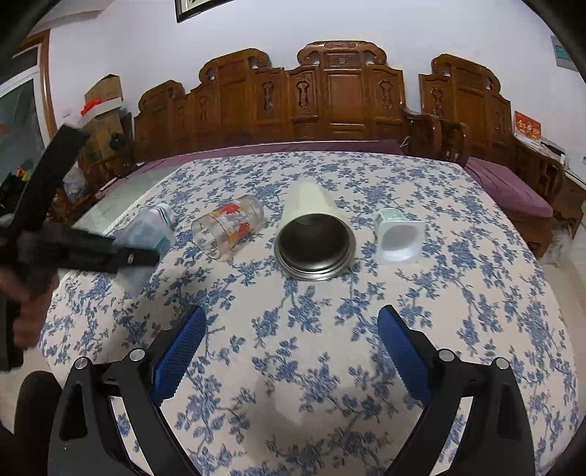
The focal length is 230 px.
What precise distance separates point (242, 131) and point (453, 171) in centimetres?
122.9

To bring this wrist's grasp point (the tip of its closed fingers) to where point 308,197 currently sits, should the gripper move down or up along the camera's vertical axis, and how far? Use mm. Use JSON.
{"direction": "up", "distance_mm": 97}

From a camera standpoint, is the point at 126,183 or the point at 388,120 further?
the point at 388,120

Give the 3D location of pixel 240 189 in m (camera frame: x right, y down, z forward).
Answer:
(-0.118, -0.131, 0.498)

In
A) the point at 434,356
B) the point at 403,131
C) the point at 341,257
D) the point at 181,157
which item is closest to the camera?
the point at 434,356

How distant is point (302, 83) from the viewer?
3.548 feet

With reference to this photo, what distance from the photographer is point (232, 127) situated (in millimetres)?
1296

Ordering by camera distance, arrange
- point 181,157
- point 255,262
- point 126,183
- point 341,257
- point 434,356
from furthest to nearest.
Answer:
point 181,157, point 126,183, point 255,262, point 341,257, point 434,356

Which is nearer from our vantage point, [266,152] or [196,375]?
[196,375]

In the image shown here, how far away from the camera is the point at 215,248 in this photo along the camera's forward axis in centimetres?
34.2

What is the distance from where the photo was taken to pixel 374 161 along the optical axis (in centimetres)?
57.0

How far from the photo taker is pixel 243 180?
54.3cm

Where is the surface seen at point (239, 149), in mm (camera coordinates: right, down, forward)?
(-306, -572, 1220)

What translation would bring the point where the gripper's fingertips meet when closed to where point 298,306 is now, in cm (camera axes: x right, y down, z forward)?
(0.7, 3.0, 11.7)

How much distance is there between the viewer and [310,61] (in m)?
1.008

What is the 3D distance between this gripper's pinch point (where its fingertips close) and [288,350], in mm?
102

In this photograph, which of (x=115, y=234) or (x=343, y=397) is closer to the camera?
(x=343, y=397)

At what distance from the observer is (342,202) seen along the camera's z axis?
0.409m

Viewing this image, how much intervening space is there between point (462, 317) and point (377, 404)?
0.468 ft

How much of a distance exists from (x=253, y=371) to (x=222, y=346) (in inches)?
1.78

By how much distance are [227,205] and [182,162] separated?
1189 millimetres

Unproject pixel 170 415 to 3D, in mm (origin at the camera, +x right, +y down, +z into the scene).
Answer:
(-118, 165, 151)

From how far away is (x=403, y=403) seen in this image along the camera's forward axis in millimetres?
146

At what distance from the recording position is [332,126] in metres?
1.161

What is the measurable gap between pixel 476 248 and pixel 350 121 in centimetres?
111.1

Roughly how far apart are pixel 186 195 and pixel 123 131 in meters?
1.885

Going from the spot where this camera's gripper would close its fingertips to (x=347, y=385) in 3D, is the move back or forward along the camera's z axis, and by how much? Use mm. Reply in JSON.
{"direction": "forward", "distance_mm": 42}
